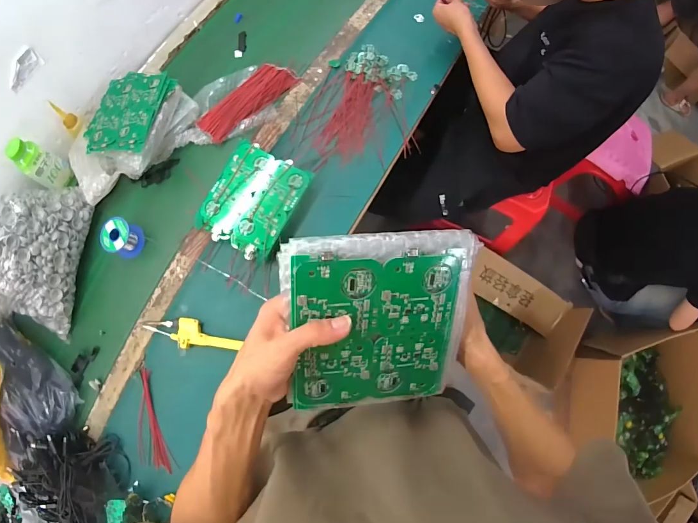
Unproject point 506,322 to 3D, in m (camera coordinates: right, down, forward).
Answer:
(0.576, 0.225, 1.343)

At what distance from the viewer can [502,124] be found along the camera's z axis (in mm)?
569

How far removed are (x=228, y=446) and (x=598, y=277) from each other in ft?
3.976

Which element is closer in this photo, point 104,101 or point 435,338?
point 435,338

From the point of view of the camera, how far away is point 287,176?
2.078 ft

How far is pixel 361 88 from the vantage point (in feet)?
2.294

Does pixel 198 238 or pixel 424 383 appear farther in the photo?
pixel 198 238

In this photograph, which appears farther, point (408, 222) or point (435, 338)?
point (408, 222)

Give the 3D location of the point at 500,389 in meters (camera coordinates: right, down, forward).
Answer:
(0.155, 0.130, 0.364)

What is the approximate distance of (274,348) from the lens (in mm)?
288

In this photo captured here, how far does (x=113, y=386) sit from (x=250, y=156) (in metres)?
0.497

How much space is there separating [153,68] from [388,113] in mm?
519

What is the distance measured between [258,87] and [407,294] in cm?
56.1

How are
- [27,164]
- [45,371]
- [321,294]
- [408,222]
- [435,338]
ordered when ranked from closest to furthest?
[321,294] → [435,338] → [27,164] → [45,371] → [408,222]

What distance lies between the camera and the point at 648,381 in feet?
3.708

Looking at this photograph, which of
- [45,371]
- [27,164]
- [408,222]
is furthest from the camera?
[408,222]

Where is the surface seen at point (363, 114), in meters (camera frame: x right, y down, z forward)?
(0.029, -0.274, 0.695)

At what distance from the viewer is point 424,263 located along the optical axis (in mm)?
312

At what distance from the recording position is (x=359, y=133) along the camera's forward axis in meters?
0.694

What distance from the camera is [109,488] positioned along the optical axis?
55.4cm

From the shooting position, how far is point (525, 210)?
964mm

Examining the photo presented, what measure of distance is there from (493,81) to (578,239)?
819 mm

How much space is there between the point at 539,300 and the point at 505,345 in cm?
27.1
